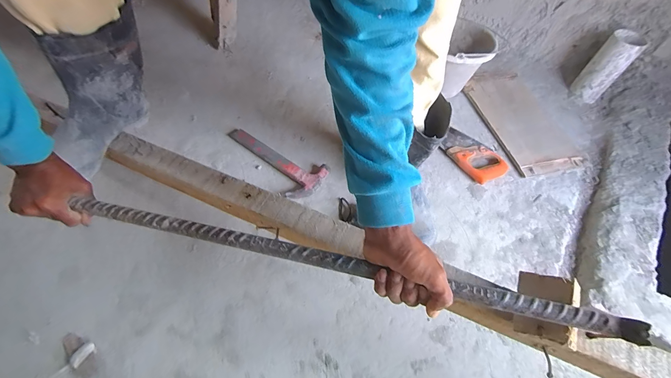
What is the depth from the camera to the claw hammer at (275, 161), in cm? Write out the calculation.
Edge pixels: (228, 134), (327, 175)
Physical size across the line of sight ≈ 28.0 cm
Size in pixels = √((327 − 228)² + (175 − 134)²) = 107 px
Focal length ≈ 300 px
Distance from the camera = focal length × physical size / size in pixels = 300 × 28.0 / 107 = 78.5 cm
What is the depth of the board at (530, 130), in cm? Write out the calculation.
Edge pixels: (488, 72), (559, 171)
Physical size across the line of sight ≈ 37.1 cm
Size in pixels = √((559 − 488)² + (171 − 72)²) = 122 px
Distance from the camera = focal length × physical size / size in pixels = 300 × 37.1 / 122 = 91.2 cm
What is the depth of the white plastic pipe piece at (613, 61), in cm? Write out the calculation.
Edge pixels: (636, 32), (577, 97)
Physical size across the line of sight ≈ 27.3 cm
Size in pixels = √((636 − 577)² + (97 − 32)²) = 88 px
Distance from the camera = focal length × physical size / size in pixels = 300 × 27.3 / 88 = 93.1 cm
